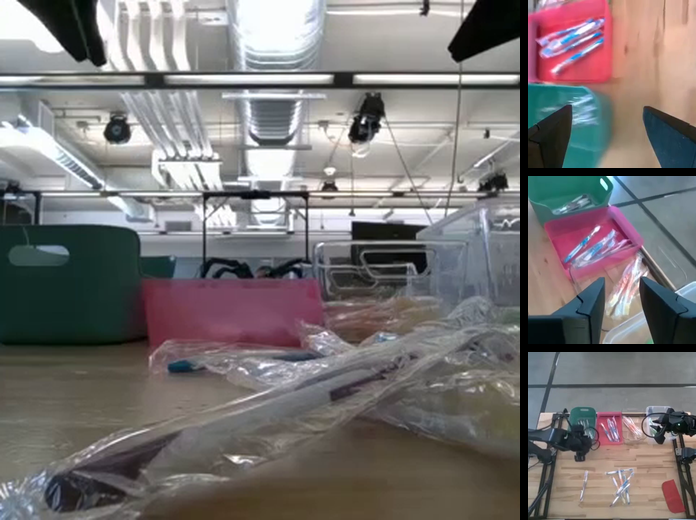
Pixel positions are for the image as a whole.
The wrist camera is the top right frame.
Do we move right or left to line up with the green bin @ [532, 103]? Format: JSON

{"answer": "left"}

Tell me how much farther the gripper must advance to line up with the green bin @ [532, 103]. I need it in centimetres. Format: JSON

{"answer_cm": 30.4}

